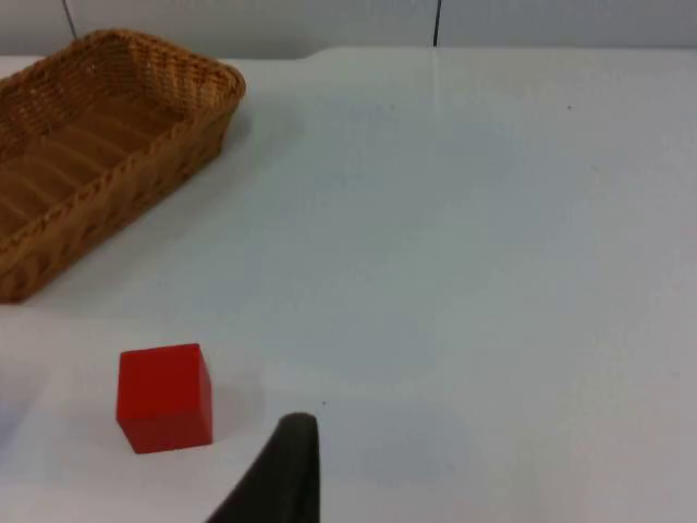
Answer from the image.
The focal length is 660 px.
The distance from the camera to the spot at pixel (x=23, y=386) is 0.457 metres.
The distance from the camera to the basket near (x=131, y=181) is 0.514 metres.
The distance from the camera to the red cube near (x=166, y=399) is 0.393 metres.
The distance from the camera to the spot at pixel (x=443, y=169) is 0.604 metres.
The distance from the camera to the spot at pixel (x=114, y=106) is 0.648 metres.
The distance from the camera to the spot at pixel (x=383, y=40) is 0.739 metres.
